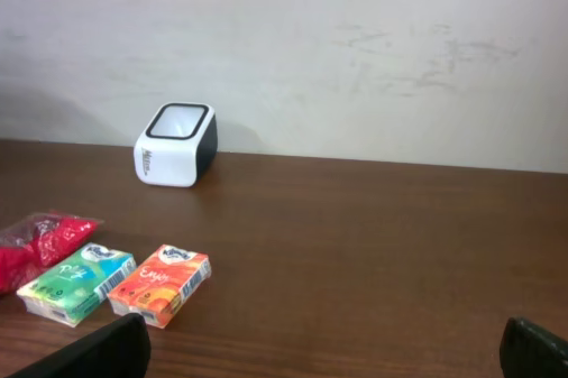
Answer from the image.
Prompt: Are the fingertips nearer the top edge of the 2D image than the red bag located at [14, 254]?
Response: No.

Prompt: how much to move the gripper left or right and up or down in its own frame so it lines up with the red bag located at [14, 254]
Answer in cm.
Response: In the gripper's own frame, pointing the fingers straight at the red bag located at [14, 254] calls for a shift of 29.1 centimeters left and 11.4 centimeters down.

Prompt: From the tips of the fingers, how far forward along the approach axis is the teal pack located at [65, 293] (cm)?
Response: 16.7 centimeters along the approach axis.

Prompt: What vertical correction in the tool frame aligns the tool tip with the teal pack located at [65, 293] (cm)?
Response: The up/down move of the end effector in its own frame that lines it up with the teal pack located at [65, 293] is 12.3 centimeters down.

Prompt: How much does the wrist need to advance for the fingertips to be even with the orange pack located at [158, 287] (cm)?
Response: That'd be 17.2 centimeters.

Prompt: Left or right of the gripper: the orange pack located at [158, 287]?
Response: Pretty sure it's left.

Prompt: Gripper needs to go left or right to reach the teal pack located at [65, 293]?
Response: Left for the teal pack located at [65, 293].

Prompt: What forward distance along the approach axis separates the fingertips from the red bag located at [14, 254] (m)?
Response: Around 0.212 meters to go.

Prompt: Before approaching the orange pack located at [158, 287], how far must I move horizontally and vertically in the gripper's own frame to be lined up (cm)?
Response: It's 13.8 centimeters left and 12.0 centimeters down in the gripper's frame.

